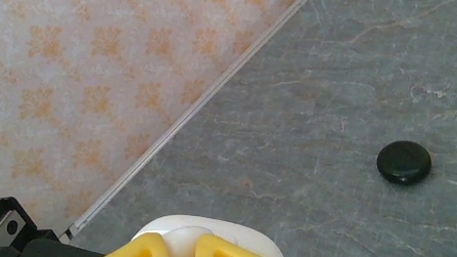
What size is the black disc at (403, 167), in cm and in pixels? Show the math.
Real span ≈ 4.8 cm
Edges: (403, 140), (403, 185)
Span in pixels = 185 - 140 = 45 px
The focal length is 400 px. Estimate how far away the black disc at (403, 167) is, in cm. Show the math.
Distance from the camera = focal length · real span / span in pixels = 400 · 4.8 / 45 = 42.7 cm
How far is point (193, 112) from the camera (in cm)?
65.9
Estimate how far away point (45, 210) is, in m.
0.657
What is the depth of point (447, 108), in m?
0.436
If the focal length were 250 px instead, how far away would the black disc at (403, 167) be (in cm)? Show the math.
Distance from the camera = focal length · real span / span in pixels = 250 · 4.8 / 45 = 26.7 cm
